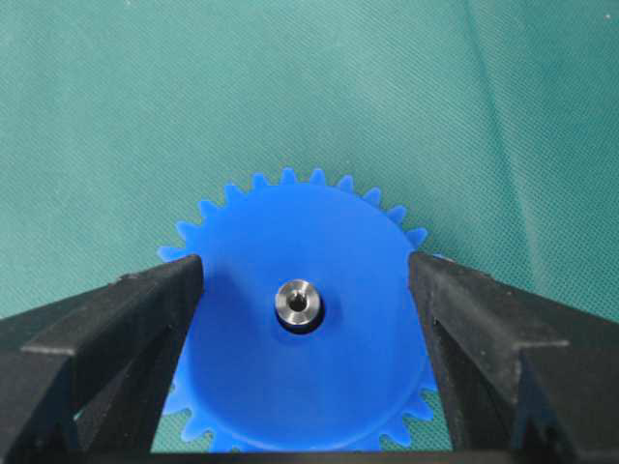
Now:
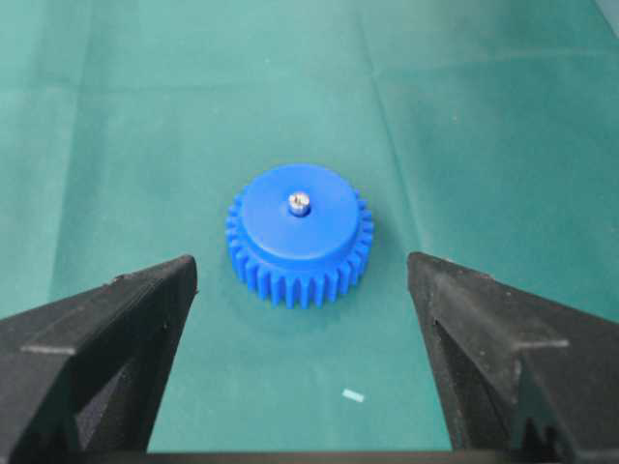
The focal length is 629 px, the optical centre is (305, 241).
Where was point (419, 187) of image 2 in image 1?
[541, 185]
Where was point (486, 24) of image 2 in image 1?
out of view
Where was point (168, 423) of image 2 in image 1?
out of view
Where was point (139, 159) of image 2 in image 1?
out of view
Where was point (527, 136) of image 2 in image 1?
out of view
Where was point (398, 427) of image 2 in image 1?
out of view
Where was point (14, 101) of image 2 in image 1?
out of view
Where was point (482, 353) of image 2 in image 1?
on the gripper
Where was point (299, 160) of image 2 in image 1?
[298, 124]
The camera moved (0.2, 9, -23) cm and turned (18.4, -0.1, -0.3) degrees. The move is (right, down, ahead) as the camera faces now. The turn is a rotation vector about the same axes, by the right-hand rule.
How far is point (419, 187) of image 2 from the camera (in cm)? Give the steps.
Same point in image 1: (541, 185)
Lens distortion: small
With the camera's turn undone = (541, 185) rotated by (-18.4, 0.1, 0.3) degrees = (548, 391)
Disparity in y = 391 - 187 = 204 px
Pixels from centre = 391 - 241 = 150 px
Depth = (focal length × move down - pixels from centre × move ahead) / disparity = (629 × 9 - 150 × (-23)) / 204 = (5661 - (-3450)) / 204 = 9111 / 204 = 44.7 cm
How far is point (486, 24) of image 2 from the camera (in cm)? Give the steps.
Same point in image 1: out of view, so can't triangulate
Estimated depth ≈ 54.7 cm
